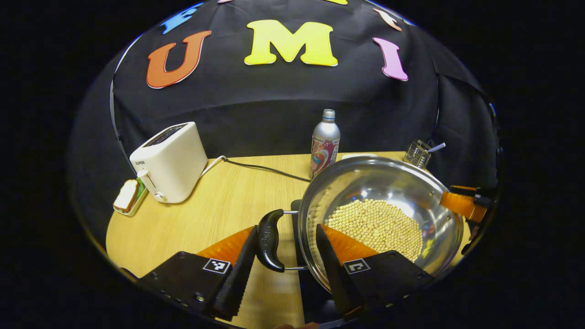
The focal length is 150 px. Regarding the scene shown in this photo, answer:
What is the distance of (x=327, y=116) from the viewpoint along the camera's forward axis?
0.932 feet

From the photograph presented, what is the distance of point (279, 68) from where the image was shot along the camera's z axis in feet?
1.38

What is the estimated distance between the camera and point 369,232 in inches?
6.99

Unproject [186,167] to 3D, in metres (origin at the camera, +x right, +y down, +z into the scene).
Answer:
(-0.263, 0.002, 0.294)

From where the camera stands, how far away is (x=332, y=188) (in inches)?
8.19

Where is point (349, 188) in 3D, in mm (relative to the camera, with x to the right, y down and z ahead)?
(97, 40, 230)

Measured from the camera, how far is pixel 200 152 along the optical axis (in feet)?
1.23

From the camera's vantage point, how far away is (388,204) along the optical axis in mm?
223

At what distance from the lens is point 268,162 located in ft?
1.39

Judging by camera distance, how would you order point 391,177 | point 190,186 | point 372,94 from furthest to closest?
point 372,94 → point 190,186 → point 391,177

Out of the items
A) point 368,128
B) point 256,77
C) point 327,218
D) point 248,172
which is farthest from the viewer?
point 368,128

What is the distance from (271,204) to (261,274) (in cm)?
16.7

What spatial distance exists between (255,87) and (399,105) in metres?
0.68

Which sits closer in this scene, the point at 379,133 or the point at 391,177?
the point at 391,177

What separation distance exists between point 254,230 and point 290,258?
0.11m

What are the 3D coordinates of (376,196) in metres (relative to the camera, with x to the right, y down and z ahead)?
(0.159, 0.062, 0.237)

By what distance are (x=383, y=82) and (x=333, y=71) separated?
25.1 cm

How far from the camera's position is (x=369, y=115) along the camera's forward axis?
21.80 inches

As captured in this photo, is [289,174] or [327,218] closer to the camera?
[327,218]

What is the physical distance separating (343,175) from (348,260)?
154 mm

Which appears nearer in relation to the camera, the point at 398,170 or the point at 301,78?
the point at 398,170

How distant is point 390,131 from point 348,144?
262 millimetres

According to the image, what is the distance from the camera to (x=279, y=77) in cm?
44.2
